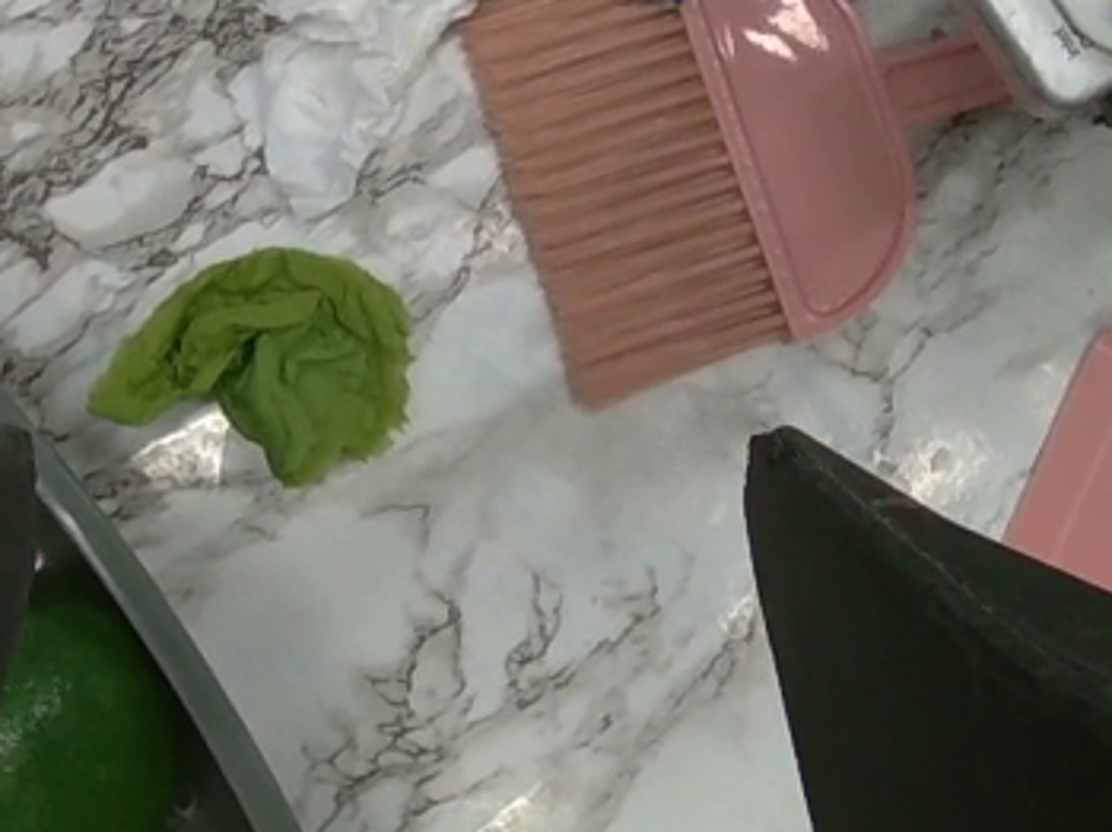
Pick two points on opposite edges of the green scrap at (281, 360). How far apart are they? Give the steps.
Actual size: about 7.0 cm
Endpoints: (154, 314), (405, 405)
Size in the image = sqrt((405 - 154)^2 + (405 - 314)^2) = 267 px
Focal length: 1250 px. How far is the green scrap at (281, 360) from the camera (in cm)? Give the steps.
Depth = focal length * actual size / size in the image = 1250 * 7.0 / 267 = 32.8 cm
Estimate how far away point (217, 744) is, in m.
0.264
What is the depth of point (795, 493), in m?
0.129
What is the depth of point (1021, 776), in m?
0.079
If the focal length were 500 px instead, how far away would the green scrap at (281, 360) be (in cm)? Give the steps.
Depth = focal length * actual size / size in the image = 500 * 7.0 / 267 = 13.1 cm
